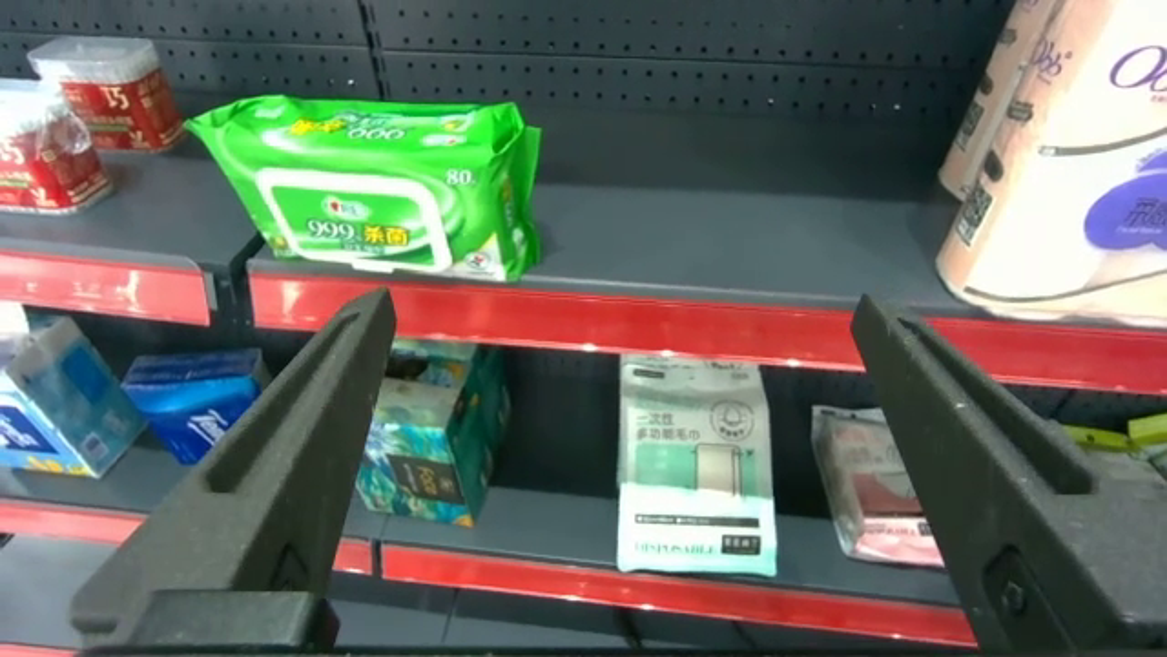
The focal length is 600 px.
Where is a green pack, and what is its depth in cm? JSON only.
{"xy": [383, 185], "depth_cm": 32.4}
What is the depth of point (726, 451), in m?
0.65
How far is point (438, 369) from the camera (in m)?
0.59
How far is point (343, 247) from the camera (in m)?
0.36
